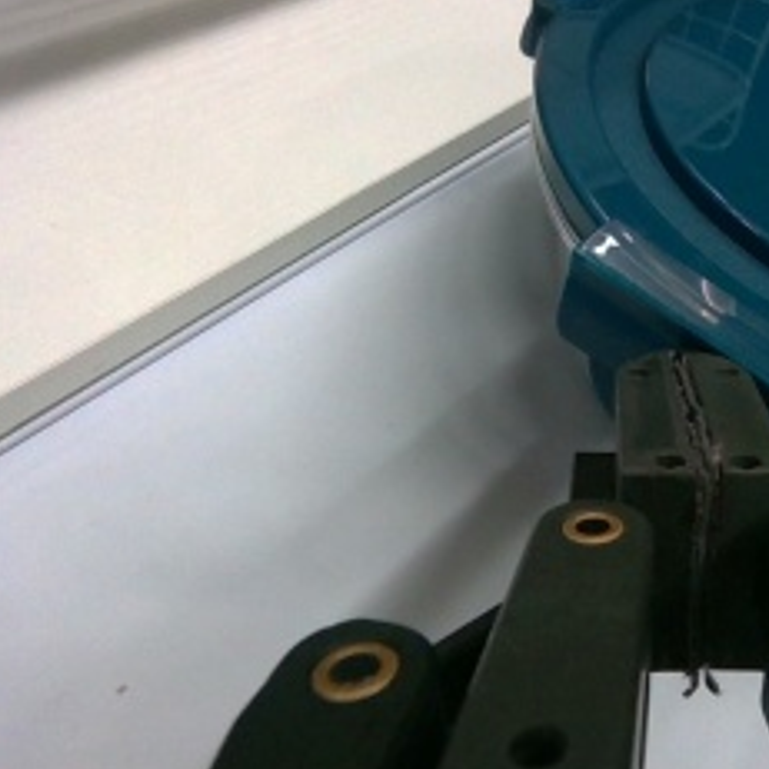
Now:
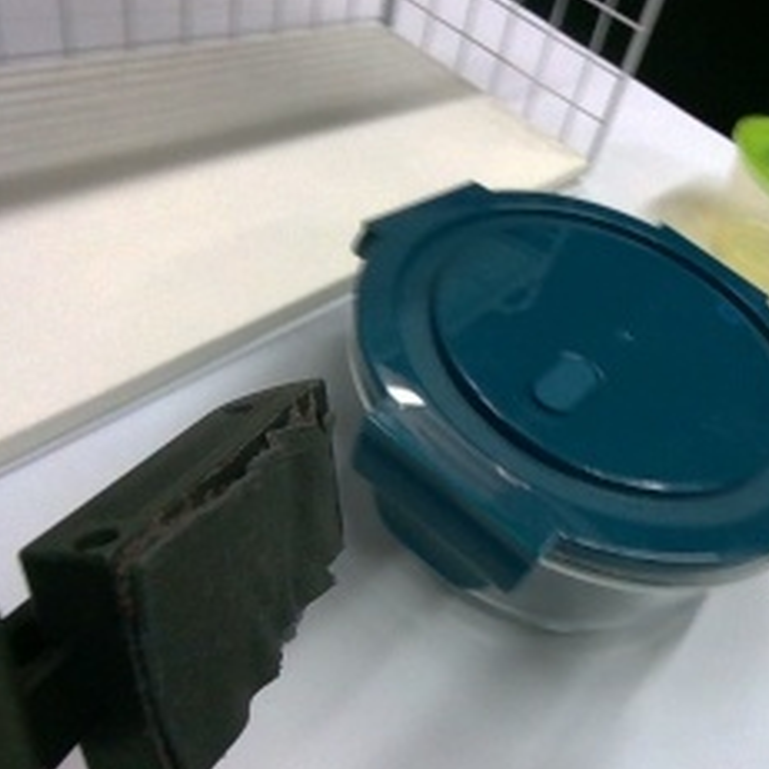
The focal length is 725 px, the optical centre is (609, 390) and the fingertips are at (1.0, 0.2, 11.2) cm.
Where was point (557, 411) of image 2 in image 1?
out of view
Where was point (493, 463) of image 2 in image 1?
out of view
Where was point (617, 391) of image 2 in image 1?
out of view
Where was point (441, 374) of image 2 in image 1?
[669, 184]
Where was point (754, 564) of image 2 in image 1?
out of view
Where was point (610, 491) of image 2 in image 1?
out of view
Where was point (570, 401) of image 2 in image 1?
out of view
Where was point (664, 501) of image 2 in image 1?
out of view
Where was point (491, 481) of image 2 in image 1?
out of view
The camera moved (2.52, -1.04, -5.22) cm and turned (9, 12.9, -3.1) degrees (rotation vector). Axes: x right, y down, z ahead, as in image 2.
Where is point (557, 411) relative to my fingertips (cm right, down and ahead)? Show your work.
Match in image 1: out of view, so can't triangulate
Estimated depth ≈ 17.7 cm
Right of the camera = (x - centre x) * depth / focal length = (557 - 609) * 17.7 / 725 = -1.3 cm
Down from the camera = (y - centre y) * depth / focal length = (411 - 390) * 17.7 / 725 = 0.5 cm
From the fingertips = (right, down, depth) - fingertips = (-1.3, 0.5, 17.7) - (1.0, 0.2, 11.2) = (-2.3, 0.3, 6.5) cm
Is that point where the fingertips would close? no
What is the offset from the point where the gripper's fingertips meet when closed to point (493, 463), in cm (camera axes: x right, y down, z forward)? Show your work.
Match in image 1: out of view, so can't triangulate
Estimated depth ≈ 16.2 cm
Right of the camera = (x - centre x) * depth / focal length = (493 - 609) * 16.2 / 725 = -2.6 cm
Down from the camera = (y - centre y) * depth / focal length = (463 - 390) * 16.2 / 725 = 1.6 cm
From the fingertips = (right, down, depth) - fingertips = (-2.6, 1.6, 16.2) - (1.0, 0.2, 11.2) = (-3.6, 1.4, 5.0) cm
Is that point where the fingertips would close? no
